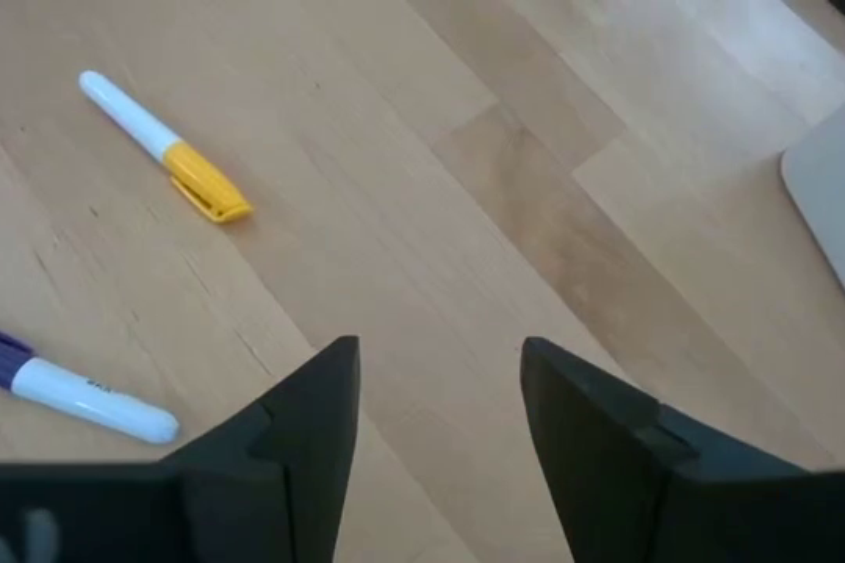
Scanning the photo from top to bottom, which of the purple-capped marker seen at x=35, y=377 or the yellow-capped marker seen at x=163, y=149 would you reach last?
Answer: the purple-capped marker
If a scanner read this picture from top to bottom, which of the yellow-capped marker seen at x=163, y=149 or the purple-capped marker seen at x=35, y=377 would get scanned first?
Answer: the yellow-capped marker
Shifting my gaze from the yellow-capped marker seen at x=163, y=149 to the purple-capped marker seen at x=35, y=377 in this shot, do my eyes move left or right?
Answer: left
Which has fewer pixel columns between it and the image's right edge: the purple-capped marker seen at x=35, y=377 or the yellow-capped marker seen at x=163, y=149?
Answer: the yellow-capped marker
